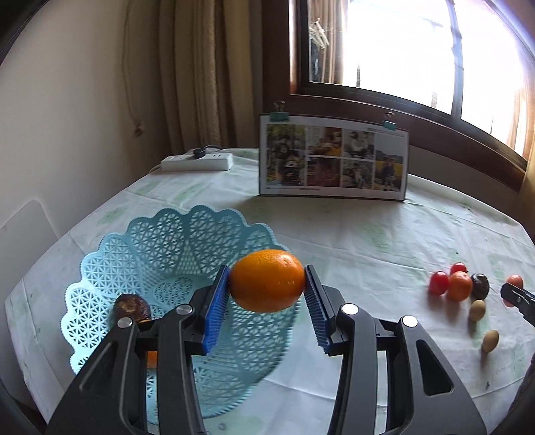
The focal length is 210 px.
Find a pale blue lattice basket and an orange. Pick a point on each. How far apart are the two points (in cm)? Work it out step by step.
Pale blue lattice basket: at (170, 254), depth ≈ 22.1 cm
Orange: at (266, 281), depth ≈ 10.2 cm
Difference across the image ≈ 11.3 cm
Depth difference = 22.1 − 10.2 = 11.9 cm
Distance = √(difference across the image² + depth difference²) = √(11.3² + 11.9²) = 16.4 cm
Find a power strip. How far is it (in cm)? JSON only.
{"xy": [212, 162], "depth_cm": 45.8}
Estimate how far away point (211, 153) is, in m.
0.489
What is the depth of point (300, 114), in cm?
31.5
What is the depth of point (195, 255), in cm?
22.4
